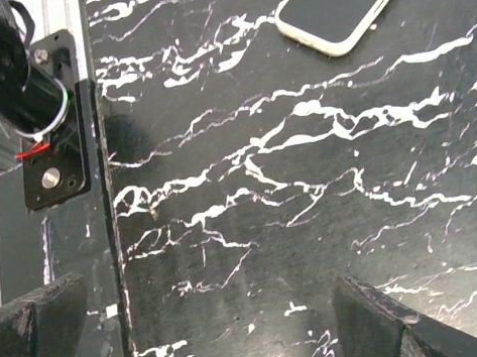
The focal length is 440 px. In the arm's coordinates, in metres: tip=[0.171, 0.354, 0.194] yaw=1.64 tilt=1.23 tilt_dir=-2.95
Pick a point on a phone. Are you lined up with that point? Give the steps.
Phone: pixel (326, 14)
Going straight down, the gripper lands at: (301, 334)
Gap right in the image ≈ 0.041 m
Gap up in the image ≈ 0.260 m
Image right, in the arm's axes = (cos(yaw), sin(yaw)) = (cos(1.64), sin(1.64)) = (-0.069, 0.998)
Image up, in the arm's axes = (-sin(yaw), cos(yaw)) = (-0.998, -0.069)
Move = gap right * image right + gap up * image up = 0.041 * (-0.069, 0.998) + 0.260 * (-0.998, -0.069) = (-0.262, 0.023) m
Goal = tip + move = (0.171, 0.354) + (-0.262, 0.023) = (-0.091, 0.377) m
Length of the move = sqrt((-0.262)^2 + 0.023^2) = 0.263 m
Lined up (within 0.02 m)? 0.263 >= 0.02, so no
